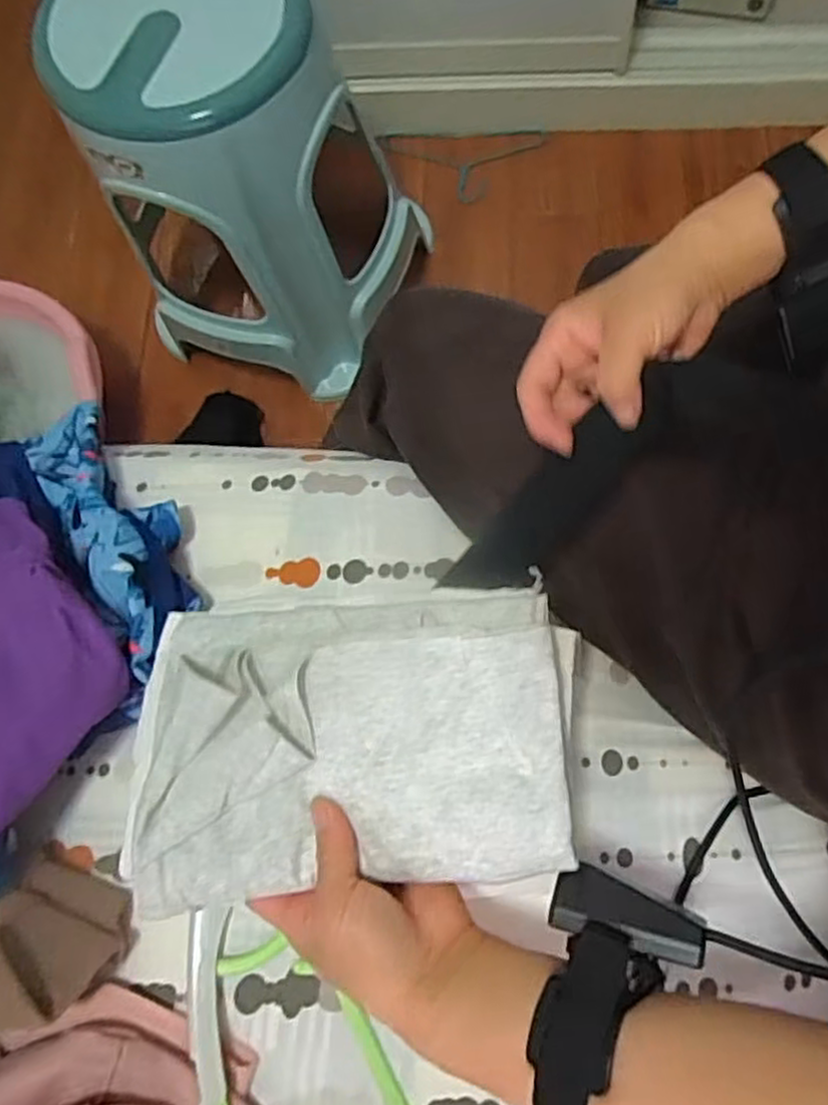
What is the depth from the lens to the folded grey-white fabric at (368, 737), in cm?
35.4
